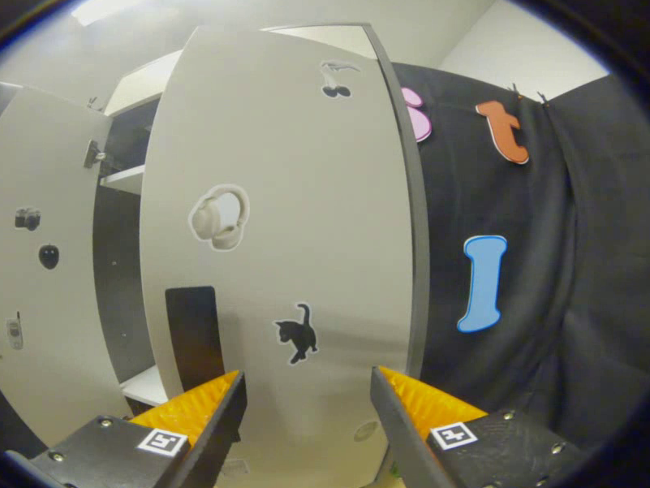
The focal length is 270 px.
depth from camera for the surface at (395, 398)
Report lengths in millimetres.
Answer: Approx. 103 mm.
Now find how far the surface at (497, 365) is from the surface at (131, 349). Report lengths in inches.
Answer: Approx. 39.6 in.
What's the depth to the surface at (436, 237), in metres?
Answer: Approx. 0.627 m.
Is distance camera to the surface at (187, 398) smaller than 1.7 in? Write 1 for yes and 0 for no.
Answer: 0
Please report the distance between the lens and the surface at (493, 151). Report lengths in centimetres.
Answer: Approx. 62.7 cm.
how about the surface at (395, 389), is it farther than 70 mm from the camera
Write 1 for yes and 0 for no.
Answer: 1
